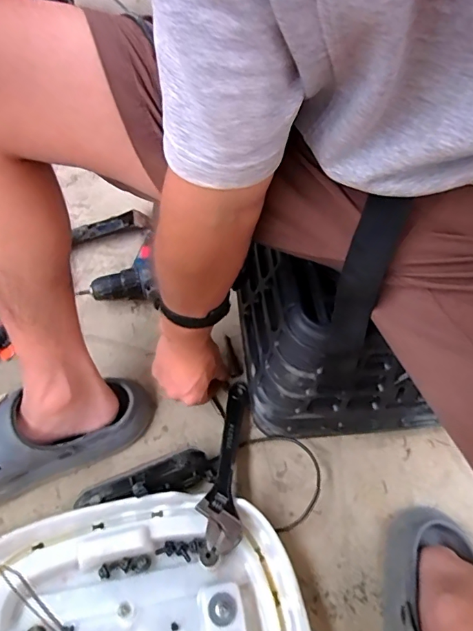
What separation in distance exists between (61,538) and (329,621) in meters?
0.29

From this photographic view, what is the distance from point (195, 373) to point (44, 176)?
25.9 cm

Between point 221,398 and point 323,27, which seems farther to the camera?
point 221,398

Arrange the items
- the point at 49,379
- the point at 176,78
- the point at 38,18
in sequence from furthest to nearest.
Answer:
the point at 49,379 → the point at 38,18 → the point at 176,78

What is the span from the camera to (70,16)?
0.30 meters

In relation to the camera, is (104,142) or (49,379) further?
(49,379)

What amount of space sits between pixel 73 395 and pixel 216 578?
0.25 m

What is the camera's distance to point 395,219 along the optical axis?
0.31 m

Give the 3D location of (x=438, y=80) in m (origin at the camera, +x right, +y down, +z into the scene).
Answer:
(0.107, -0.125, 0.230)

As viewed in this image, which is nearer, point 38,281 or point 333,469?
point 38,281

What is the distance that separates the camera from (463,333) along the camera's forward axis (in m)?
0.32

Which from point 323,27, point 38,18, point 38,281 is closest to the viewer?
point 323,27

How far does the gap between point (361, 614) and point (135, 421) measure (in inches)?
12.46

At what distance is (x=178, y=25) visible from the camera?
0.617ft

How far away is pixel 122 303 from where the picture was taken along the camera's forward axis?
0.66 meters

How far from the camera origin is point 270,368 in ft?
1.58

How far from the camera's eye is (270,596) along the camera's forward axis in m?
0.49

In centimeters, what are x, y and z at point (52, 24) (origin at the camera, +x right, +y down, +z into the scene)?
(-13.0, -20.6, 29.1)

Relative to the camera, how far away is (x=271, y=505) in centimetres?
54.5

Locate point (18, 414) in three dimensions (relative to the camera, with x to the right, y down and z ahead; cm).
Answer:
(-23.7, 10.6, 48.4)

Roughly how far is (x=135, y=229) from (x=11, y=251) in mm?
364

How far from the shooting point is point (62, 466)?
52.7 centimetres

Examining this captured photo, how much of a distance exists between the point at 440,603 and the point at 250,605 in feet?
0.60
